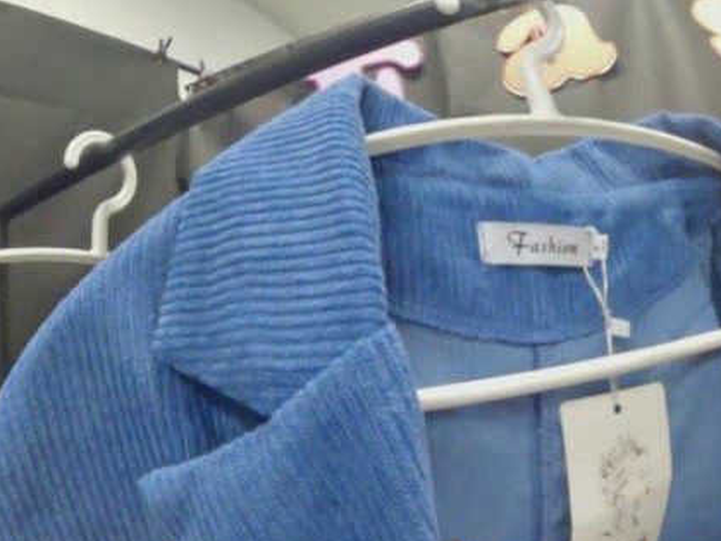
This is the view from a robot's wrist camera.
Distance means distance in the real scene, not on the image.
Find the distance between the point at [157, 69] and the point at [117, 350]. roughly 1.520 metres
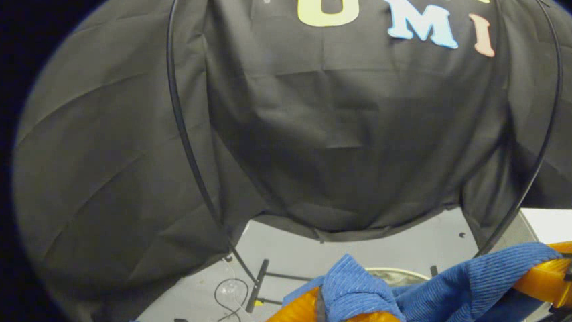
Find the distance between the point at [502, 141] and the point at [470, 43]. roughly 0.559 metres
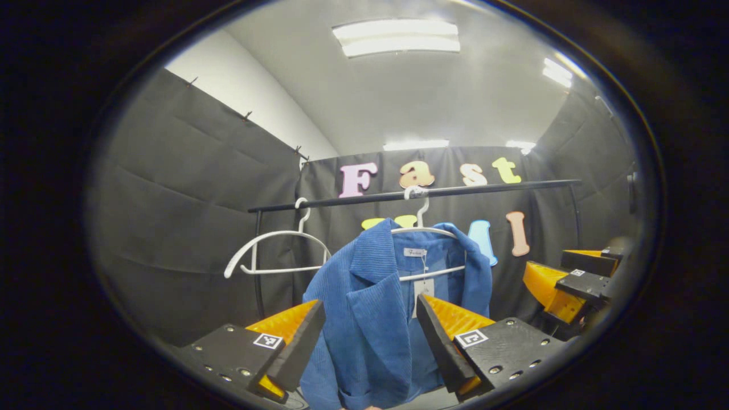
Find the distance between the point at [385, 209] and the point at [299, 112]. roughly 2.228 metres
